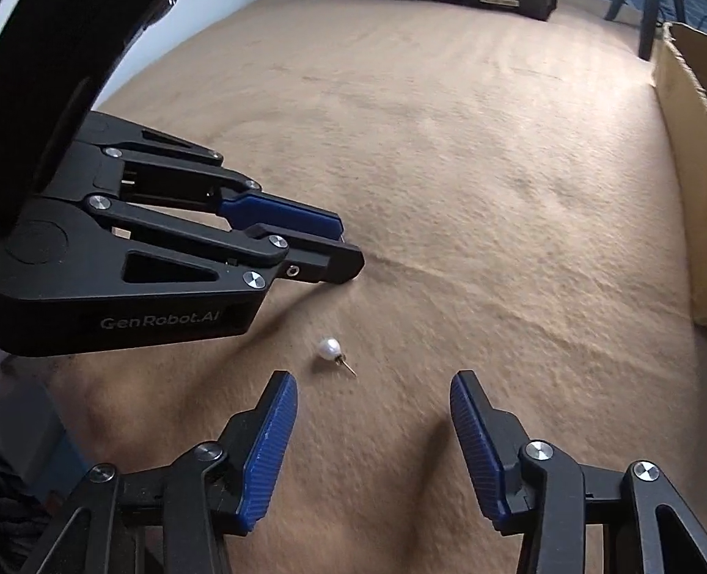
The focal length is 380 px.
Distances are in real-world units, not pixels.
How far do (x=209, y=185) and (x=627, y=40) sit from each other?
1.502 ft

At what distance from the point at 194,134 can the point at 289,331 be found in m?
0.204

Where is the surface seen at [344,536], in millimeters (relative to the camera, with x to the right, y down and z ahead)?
(-4, 86, 109)

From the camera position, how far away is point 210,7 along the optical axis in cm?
45.1

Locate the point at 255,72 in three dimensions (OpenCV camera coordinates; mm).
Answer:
(-95, -200, 304)

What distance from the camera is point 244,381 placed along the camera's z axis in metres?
0.147

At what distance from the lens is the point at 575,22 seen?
299mm

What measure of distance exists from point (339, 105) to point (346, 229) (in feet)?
0.386

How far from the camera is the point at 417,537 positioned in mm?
104

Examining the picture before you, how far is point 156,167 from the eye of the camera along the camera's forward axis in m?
0.125

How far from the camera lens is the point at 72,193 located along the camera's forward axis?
0.084 meters

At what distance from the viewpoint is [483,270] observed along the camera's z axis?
0.498ft

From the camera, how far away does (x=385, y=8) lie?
362mm

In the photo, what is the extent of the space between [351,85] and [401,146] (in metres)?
0.092

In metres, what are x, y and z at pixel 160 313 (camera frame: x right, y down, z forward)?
(-0.047, 0.007, 0.083)

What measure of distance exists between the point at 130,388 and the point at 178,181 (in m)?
0.101

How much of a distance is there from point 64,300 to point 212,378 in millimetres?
96

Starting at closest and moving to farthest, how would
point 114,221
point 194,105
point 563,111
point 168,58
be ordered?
1. point 114,221
2. point 563,111
3. point 194,105
4. point 168,58

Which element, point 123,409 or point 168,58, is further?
point 168,58

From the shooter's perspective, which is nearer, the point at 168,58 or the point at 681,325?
the point at 681,325

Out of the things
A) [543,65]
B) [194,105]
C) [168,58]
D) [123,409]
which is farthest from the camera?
[168,58]

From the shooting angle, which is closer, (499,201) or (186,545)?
(186,545)

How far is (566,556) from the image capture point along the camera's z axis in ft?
0.146
